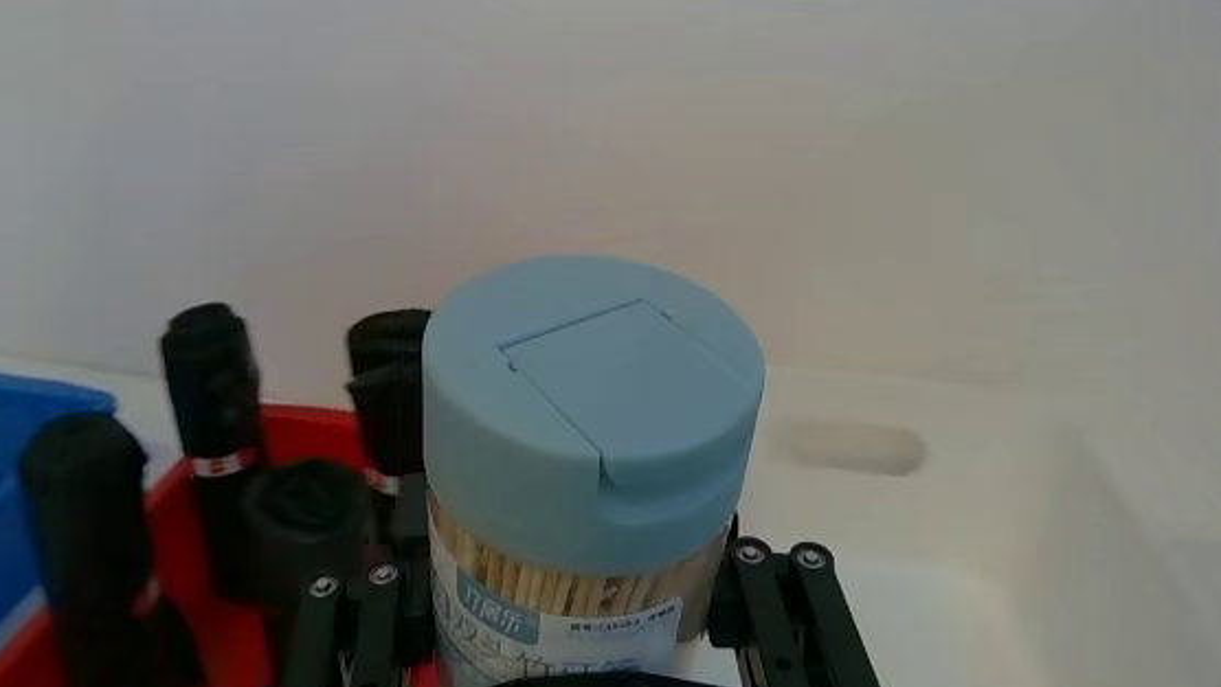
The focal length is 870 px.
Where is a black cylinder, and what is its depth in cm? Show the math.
Pixel: (205, 347)
Endpoints: (191, 460), (263, 443)
Size in the image = √((263 - 191)² + (460 - 443)²) = 74 px
Real size ≈ 3.3 cm
Depth = focal length × real size / size in the image = 870 × 3.3 / 74 = 38.8 cm
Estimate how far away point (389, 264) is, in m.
0.555
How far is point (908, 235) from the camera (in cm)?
46.5
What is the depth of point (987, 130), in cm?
43.5
